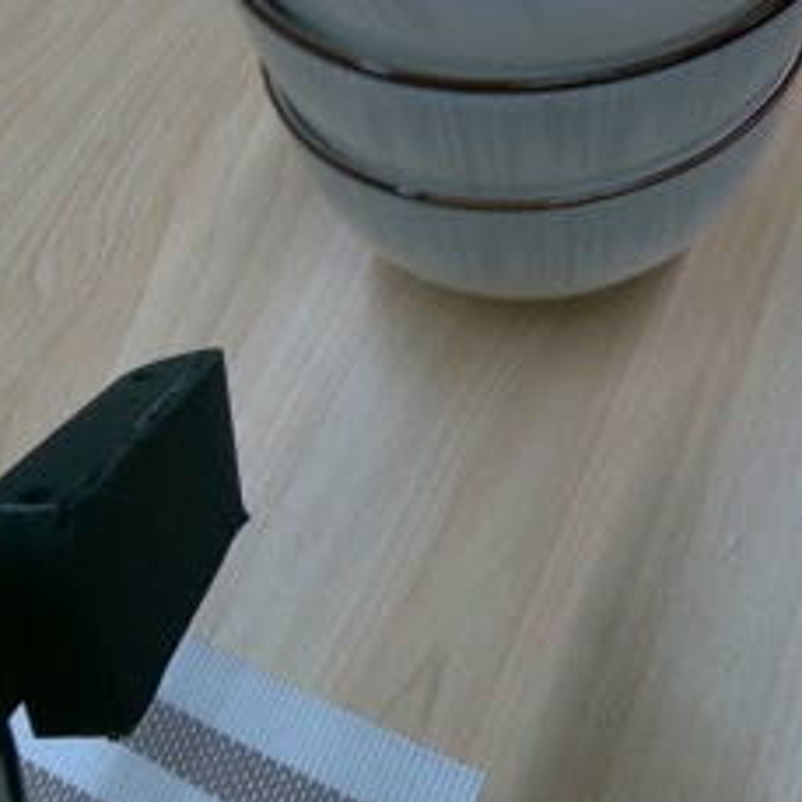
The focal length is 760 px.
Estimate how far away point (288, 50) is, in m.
0.124
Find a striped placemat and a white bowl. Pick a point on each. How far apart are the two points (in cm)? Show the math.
Striped placemat: pixel (246, 761), depth ≈ 16.1 cm
White bowl: pixel (457, 134), depth ≈ 12.4 cm
Offset in the image plane ≈ 12.7 cm
Depth offset = 16.1 - 12.4 = 3.7 cm
Distance = sqrt(offset in the image plane^2 + depth offset^2) = sqrt(12.7^2 + 3.7^2) = 13.2 cm
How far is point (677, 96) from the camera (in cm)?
12.4
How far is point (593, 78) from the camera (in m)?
0.116
